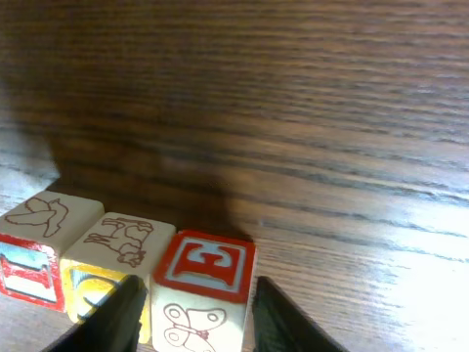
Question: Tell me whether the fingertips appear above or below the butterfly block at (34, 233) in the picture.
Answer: Below

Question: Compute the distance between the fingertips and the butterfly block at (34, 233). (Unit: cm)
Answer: 5.6 centimeters

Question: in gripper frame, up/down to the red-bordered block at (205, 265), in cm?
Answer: Up by 0.5 centimeters

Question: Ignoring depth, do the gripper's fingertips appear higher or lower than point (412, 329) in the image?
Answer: Higher

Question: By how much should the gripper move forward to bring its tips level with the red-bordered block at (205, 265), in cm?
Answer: 0.6 centimeters

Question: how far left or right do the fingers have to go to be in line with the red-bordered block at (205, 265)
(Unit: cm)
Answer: Right by 0.3 centimeters

